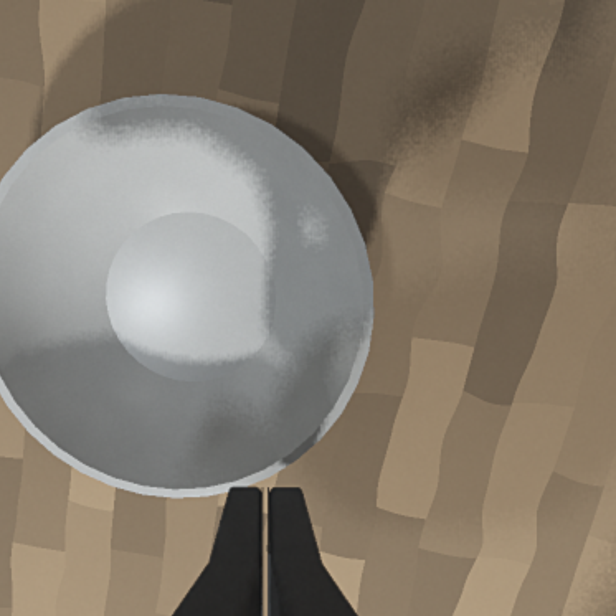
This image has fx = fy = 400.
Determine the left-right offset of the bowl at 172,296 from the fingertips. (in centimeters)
It's 3.5 cm to the left.
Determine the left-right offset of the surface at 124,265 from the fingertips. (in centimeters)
It's 5.3 cm to the left.
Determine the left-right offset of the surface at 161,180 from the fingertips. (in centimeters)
It's 3.6 cm to the left.
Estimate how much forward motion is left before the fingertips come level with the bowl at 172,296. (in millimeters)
About 47 mm, forward only.
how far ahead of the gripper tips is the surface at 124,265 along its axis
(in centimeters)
Around 4.8 cm forward.
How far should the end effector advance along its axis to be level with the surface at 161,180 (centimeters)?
Approximately 3.9 cm.
